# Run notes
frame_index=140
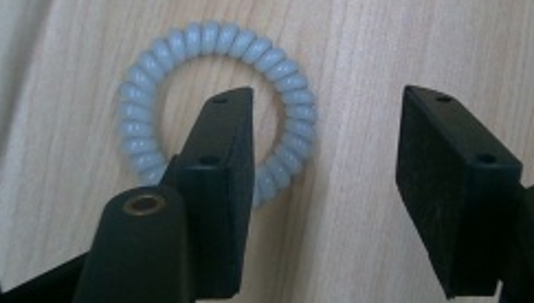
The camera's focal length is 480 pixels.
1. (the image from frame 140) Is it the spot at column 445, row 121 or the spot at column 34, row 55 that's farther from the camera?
the spot at column 34, row 55
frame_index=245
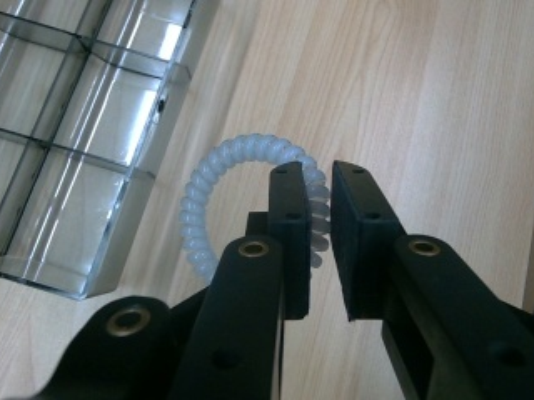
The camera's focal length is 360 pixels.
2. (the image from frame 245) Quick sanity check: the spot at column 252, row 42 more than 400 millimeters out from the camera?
no
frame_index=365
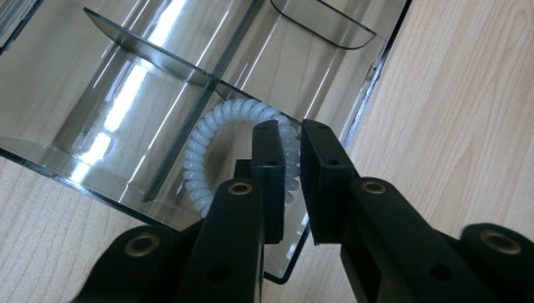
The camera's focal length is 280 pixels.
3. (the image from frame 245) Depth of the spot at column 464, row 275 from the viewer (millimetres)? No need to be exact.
64 millimeters
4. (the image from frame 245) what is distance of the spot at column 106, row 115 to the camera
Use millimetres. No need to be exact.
213 millimeters
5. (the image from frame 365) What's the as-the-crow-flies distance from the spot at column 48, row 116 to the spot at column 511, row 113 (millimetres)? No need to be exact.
266 millimeters
